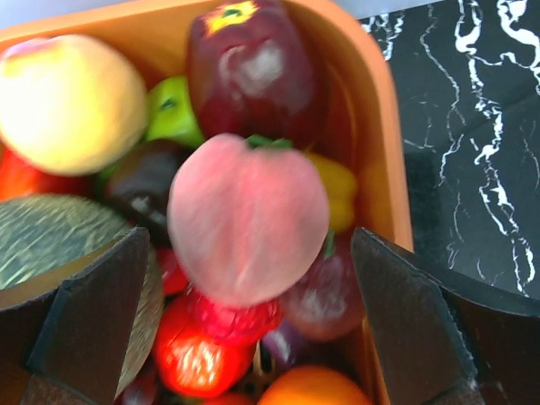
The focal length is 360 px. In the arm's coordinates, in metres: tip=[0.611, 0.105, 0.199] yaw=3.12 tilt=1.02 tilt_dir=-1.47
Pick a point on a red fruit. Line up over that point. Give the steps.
Red fruit: pixel (248, 212)
Going straight down, the gripper lands at: (248, 237)
Error right in the picture ≈ 0.002 m
Error up in the picture ≈ 0.010 m
Picture right, in the arm's axes = (cos(yaw), sin(yaw)) = (cos(3.12), sin(3.12)) = (-1.000, 0.022)
Picture up, in the arm's axes = (-sin(yaw), cos(yaw)) = (-0.022, -1.000)
Move = error right × picture right + error up × picture up = 0.002 × (-1.000, 0.022) + 0.010 × (-0.022, -1.000) = (-0.002, -0.010) m
New position = tip + move = (0.611, 0.105) + (-0.002, -0.010) = (0.609, 0.095) m
Length of the move = √((-0.002)² + (-0.010)²) = 0.010 m
Lined up to begin with (within 0.02 m)? 0.010 < 0.02, so yes
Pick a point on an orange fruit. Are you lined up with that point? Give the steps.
Orange fruit: pixel (309, 384)
Going straight down, the gripper lands at: (248, 237)
Error right in the picture ≈ 0.019 m
Error up in the picture ≈ -0.085 m
Picture right, in the arm's axes = (cos(yaw), sin(yaw)) = (cos(3.12), sin(3.12)) = (-1.000, 0.022)
Picture up, in the arm's axes = (-sin(yaw), cos(yaw)) = (-0.022, -1.000)
Move = error right × picture right + error up × picture up = 0.019 × (-1.000, 0.022) + (-0.085) × (-0.022, -1.000) = (-0.017, 0.085) m
New position = tip + move = (0.611, 0.105) + (-0.017, 0.085) = (0.594, 0.190) m
Length of the move = √((-0.017)² + 0.085²) = 0.087 m
Lined up (within 0.02 m)? 0.087 ≥ 0.02, so no
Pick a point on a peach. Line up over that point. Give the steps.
Peach: pixel (66, 98)
Going straight down, the gripper lands at: (248, 237)
Error right in the picture ≈ -0.088 m
Error up in the picture ≈ 0.068 m
Picture right, in the arm's axes = (cos(yaw), sin(yaw)) = (cos(3.12), sin(3.12)) = (-1.000, 0.022)
Picture up, in the arm's axes = (-sin(yaw), cos(yaw)) = (-0.022, -1.000)
Move = error right × picture right + error up × picture up = -0.088 × (-1.000, 0.022) + 0.068 × (-0.022, -1.000) = (0.087, -0.070) m
New position = tip + move = (0.611, 0.105) + (0.087, -0.070) = (0.698, 0.035) m
Length of the move = √(0.087² + (-0.070)²) = 0.112 m
Lined up to begin with (within 0.02 m)? 0.112 ≥ 0.02, so no
